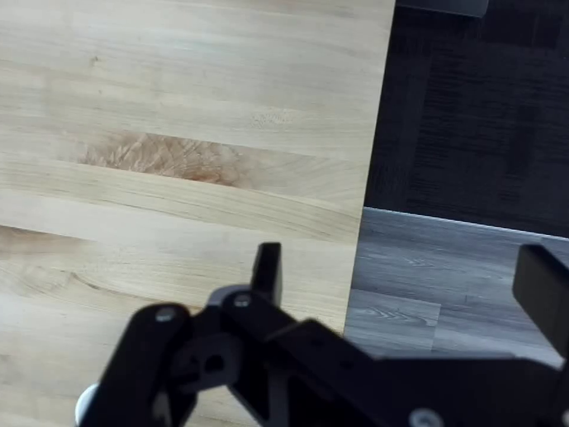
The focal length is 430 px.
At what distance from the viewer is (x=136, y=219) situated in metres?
0.486

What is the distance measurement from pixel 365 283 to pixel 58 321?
0.994 metres

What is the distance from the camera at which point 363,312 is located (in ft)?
4.597

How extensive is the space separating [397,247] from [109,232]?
995 millimetres

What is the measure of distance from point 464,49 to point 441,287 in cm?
70.5

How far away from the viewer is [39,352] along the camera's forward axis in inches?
21.83

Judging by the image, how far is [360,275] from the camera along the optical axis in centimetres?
137.1

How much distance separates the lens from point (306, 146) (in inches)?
16.98

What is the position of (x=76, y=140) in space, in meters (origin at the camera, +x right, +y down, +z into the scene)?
(-0.217, -0.077, 0.478)

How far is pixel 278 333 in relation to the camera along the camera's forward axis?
9.4 cm

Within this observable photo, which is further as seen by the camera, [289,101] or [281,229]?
[281,229]

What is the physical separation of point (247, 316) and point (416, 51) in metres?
1.235

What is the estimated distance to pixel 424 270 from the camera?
1.327 meters

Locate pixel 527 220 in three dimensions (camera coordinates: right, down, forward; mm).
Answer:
(713, 20, 1223)

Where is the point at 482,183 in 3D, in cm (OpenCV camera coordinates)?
(57.9, -8.8, 123.2)

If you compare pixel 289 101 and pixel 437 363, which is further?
pixel 289 101

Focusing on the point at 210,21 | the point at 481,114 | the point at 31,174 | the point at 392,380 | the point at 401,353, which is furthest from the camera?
the point at 401,353

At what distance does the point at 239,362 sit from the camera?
117mm

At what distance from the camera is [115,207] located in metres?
0.487

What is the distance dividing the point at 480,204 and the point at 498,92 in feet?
1.057

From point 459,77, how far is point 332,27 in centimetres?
92.0

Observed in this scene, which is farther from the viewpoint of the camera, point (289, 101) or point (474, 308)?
point (474, 308)

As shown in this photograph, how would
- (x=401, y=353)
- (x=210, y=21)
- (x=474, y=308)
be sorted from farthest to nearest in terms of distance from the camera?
(x=401, y=353) → (x=474, y=308) → (x=210, y=21)
